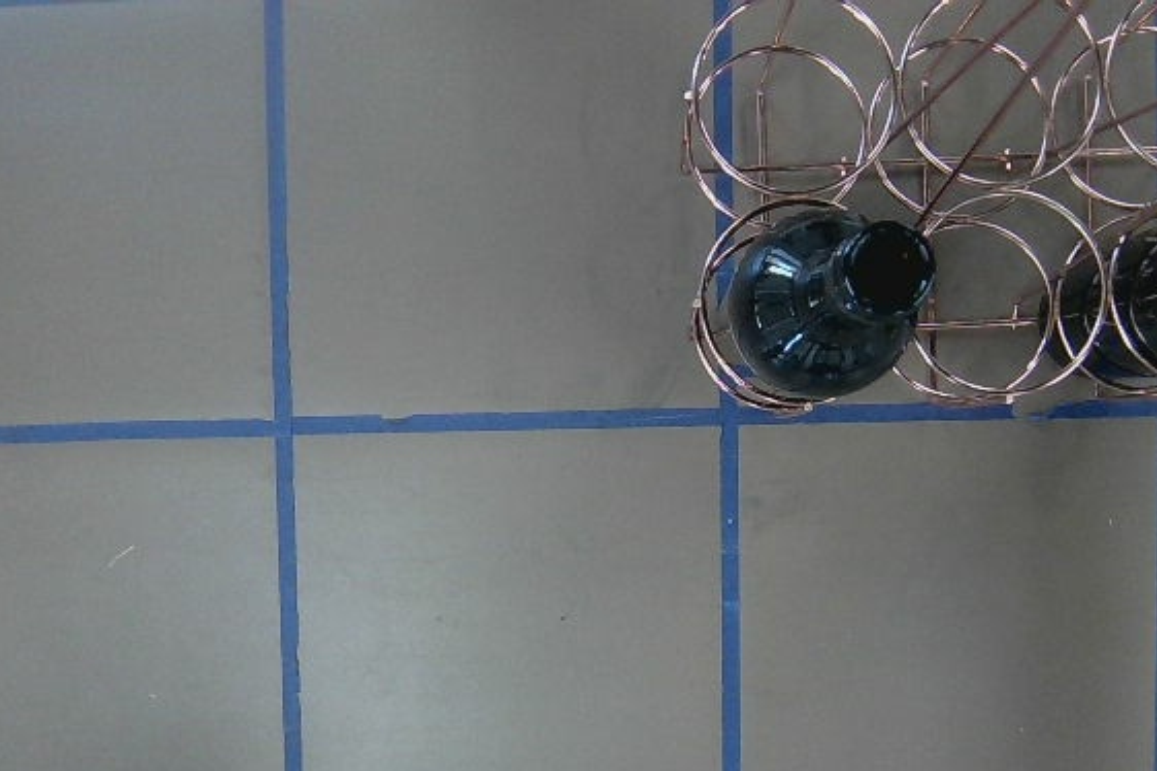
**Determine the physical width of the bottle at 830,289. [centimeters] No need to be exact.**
About 7 cm across.

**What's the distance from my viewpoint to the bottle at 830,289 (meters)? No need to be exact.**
I'd estimate 0.28 m.

